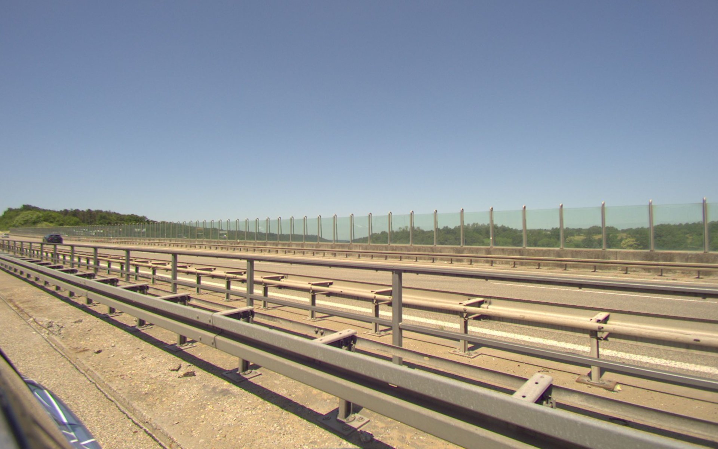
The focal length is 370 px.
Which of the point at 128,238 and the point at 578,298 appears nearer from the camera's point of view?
the point at 578,298

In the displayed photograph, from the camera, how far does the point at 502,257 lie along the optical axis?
862 inches

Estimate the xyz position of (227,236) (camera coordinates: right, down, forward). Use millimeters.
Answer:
(-15120, 1559, 44626)

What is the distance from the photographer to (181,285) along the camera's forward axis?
10656 millimetres

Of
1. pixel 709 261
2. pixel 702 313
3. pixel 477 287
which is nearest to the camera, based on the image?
pixel 702 313

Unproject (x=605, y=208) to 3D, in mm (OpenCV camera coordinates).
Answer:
(13285, -768, 19680)

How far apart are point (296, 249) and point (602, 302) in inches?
1146

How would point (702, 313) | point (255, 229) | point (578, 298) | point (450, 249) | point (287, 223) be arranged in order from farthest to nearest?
1. point (255, 229)
2. point (287, 223)
3. point (450, 249)
4. point (578, 298)
5. point (702, 313)

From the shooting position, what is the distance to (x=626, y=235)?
1905cm

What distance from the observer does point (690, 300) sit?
984cm

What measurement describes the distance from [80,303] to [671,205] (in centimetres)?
2342

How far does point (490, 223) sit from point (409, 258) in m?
6.51

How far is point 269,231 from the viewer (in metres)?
39.6

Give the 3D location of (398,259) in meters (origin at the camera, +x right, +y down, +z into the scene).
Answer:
(3.36, 2.67, 28.18)

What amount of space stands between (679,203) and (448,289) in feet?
46.8

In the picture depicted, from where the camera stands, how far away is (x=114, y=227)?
72.7 meters

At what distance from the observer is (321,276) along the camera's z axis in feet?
50.4

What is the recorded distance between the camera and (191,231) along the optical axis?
169 ft

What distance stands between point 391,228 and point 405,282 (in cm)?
1564

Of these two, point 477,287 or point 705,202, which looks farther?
point 705,202

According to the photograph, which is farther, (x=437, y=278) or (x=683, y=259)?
(x=683, y=259)

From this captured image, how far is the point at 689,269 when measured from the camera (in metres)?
16.4

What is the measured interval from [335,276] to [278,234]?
2373cm
